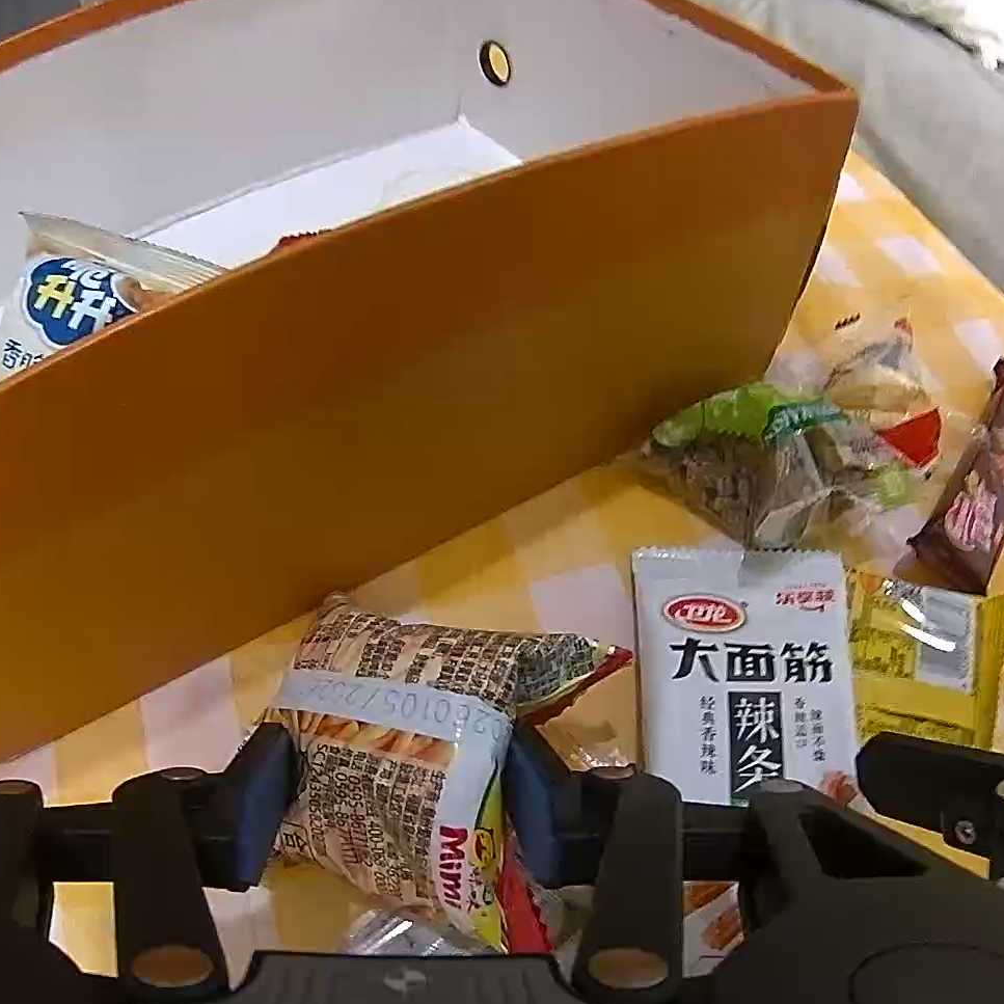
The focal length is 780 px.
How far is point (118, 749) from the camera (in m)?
0.20
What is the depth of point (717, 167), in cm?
15.5
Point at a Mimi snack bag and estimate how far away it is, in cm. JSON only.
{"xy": [397, 714], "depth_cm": 13.7}
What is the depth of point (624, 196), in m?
0.15
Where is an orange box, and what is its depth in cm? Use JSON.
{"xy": [604, 241], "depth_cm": 15.8}
